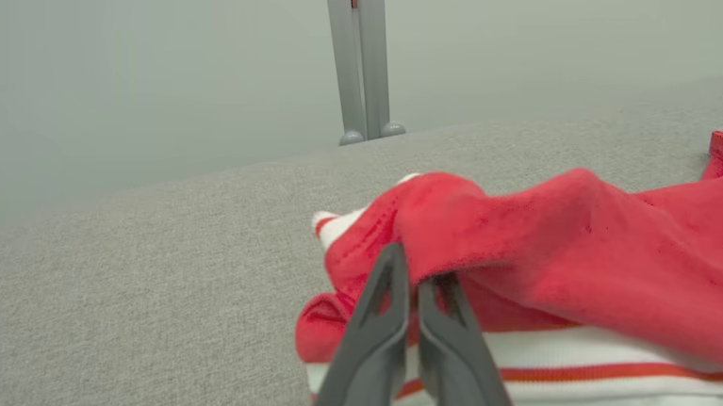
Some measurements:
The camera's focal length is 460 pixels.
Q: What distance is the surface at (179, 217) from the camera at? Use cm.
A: 33.6 cm.
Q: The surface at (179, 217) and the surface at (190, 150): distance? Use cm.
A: 37.0 cm.
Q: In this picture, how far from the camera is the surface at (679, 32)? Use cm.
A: 81.1 cm.
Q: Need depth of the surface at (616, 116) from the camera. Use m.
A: 0.423 m.
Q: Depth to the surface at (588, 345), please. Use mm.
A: 115 mm.
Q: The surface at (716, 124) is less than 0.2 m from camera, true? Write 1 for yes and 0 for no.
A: 0
